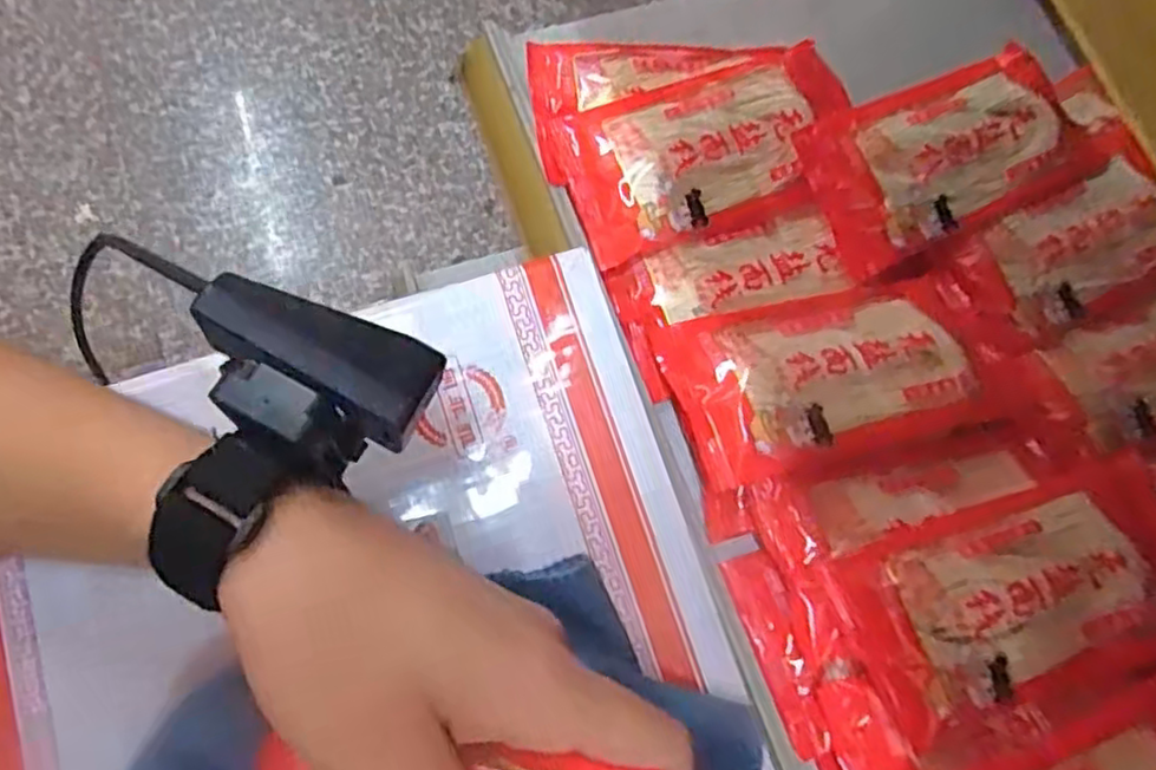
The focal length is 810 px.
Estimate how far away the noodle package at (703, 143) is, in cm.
40.5
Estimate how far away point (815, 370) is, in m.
0.359
